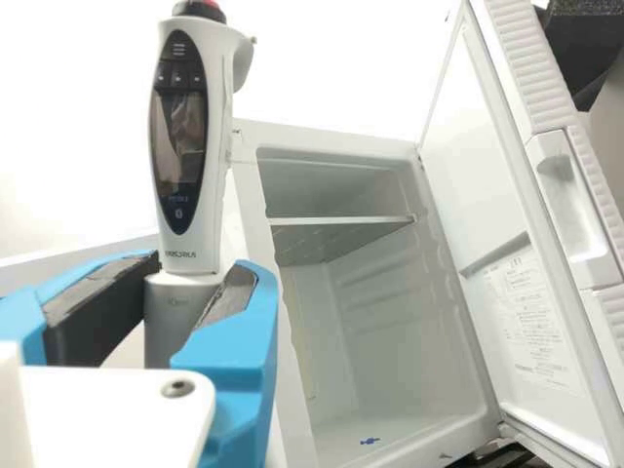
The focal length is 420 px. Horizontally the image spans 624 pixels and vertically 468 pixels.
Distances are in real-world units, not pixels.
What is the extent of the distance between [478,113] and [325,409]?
0.526 meters

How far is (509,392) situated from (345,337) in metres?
0.296

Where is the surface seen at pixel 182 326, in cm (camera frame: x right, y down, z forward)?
(-3.9, 2.7, 12.6)

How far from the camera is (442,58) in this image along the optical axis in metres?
0.403

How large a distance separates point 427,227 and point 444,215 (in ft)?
0.146

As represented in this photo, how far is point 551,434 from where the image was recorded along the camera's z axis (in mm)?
412

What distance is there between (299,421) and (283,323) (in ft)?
0.313

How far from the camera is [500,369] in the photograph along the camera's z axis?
0.522m

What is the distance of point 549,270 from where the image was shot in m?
0.312

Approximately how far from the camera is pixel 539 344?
0.400 m

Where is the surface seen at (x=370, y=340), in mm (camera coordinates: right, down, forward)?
(90, 180, 712)

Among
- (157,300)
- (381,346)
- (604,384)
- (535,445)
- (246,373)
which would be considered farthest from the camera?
(381,346)

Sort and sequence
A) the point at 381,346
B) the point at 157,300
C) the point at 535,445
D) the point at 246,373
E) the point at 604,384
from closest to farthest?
1. the point at 246,373
2. the point at 157,300
3. the point at 604,384
4. the point at 535,445
5. the point at 381,346

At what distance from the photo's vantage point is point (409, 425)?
0.567 meters

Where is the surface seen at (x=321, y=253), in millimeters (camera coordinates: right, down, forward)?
(9, 32, 699)

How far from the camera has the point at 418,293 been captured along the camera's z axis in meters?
0.632

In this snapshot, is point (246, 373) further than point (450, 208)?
No

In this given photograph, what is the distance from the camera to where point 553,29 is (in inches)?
12.49

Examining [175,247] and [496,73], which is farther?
[496,73]

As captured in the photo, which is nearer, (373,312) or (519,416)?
(519,416)

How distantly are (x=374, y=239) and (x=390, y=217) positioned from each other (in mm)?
96

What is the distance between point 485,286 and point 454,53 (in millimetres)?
261

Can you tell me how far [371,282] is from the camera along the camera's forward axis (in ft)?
2.338
